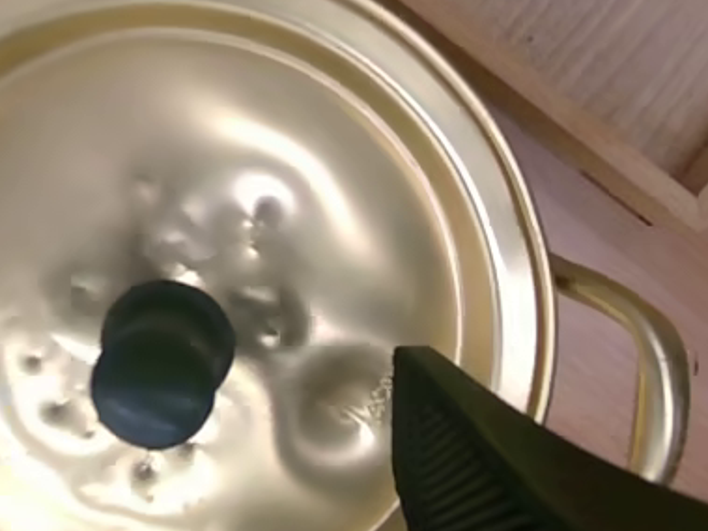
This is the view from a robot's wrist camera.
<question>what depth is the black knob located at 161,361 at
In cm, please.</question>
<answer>~13.0 cm.</answer>
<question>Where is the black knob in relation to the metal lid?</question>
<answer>On top of the lid</answer>
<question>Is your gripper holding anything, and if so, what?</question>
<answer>Nothing that can be seen</answer>
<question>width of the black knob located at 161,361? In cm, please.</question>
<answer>~2.4 cm.</answer>
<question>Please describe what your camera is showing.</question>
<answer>A close view from above shows a dented gold-toned metal pot lid with a black knob, a curved metal handle at its right, pale wood around it, and a dark ridged gripper part at the bottom.</answer>
